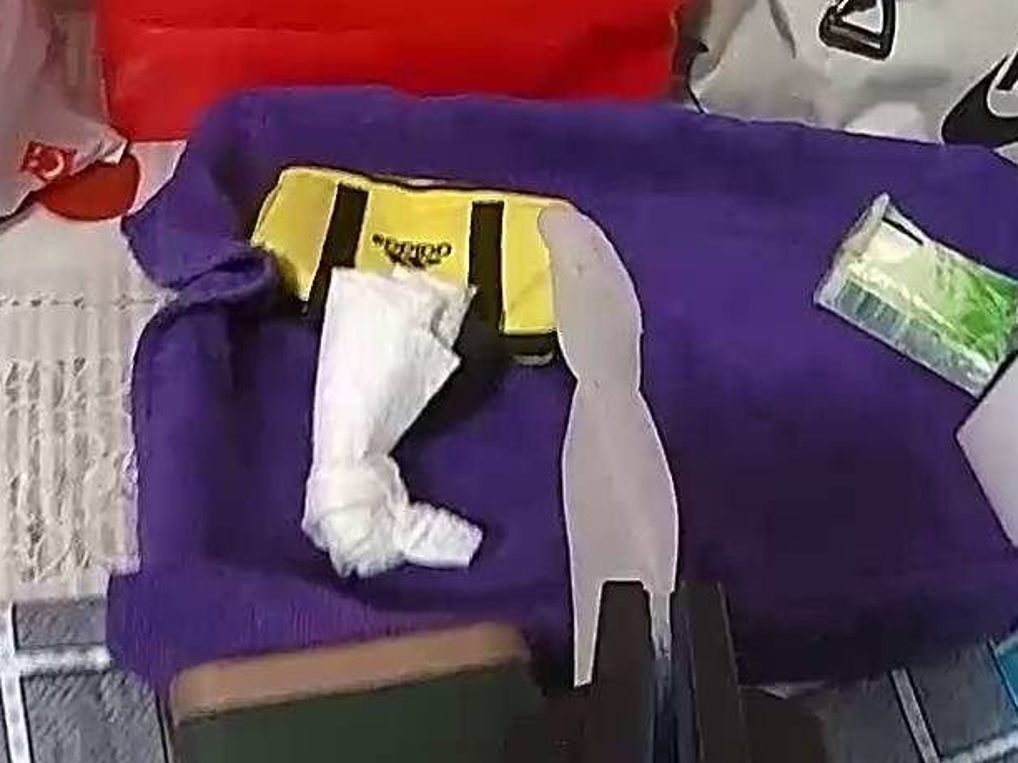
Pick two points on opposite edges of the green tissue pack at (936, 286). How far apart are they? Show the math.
True size ≈ 4.6 cm
Edge pixels: (897, 352), (958, 251)
Size in the image = √((958 - 897)² + (352 - 251)²) = 118 px
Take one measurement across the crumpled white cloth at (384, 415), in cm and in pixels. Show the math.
True size ≈ 8.2 cm
Edge pixels: (375, 271), (394, 568)
Size in the image = √((394 - 375)² + (568 - 271)²) = 298 px
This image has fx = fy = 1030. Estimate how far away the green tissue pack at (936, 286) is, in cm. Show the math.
Distance = focal length · true size / size in the image = 1030 · 4.6 / 118 = 40.2 cm
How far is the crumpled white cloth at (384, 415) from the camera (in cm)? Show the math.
Distance = focal length · true size / size in the image = 1030 · 8.2 / 298 = 28.3 cm
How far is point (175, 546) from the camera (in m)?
0.225
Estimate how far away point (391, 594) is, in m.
0.266
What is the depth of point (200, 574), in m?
0.211
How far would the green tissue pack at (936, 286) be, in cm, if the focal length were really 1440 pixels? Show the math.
Distance = focal length · true size / size in the image = 1440 · 4.6 / 118 = 56.1 cm
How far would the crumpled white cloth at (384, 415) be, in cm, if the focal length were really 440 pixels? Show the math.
Distance = focal length · true size / size in the image = 440 · 8.2 / 298 = 12.1 cm
